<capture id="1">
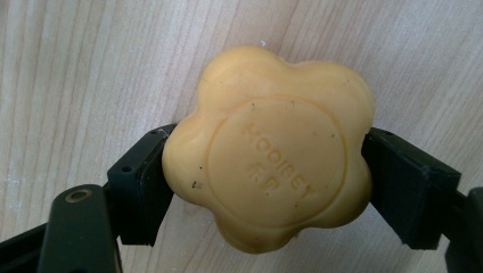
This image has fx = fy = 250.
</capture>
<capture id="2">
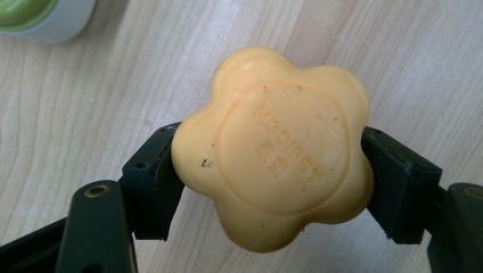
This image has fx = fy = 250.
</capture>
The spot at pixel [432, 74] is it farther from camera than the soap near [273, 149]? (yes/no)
Yes
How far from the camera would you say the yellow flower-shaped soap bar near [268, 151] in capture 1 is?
2 inches
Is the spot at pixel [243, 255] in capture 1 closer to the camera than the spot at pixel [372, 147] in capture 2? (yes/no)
No
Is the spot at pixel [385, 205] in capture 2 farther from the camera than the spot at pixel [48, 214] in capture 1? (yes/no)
No
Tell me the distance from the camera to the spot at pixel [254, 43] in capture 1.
4 inches
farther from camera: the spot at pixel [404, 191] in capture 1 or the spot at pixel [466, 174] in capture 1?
The spot at pixel [466, 174] in capture 1
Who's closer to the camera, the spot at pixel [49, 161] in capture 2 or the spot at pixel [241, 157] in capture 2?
The spot at pixel [241, 157] in capture 2
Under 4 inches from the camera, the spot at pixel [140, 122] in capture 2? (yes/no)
No
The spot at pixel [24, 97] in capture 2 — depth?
5 inches
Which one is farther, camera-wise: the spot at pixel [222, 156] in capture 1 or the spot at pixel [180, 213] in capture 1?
The spot at pixel [180, 213] in capture 1
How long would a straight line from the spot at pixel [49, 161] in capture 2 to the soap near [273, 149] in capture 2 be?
5 inches
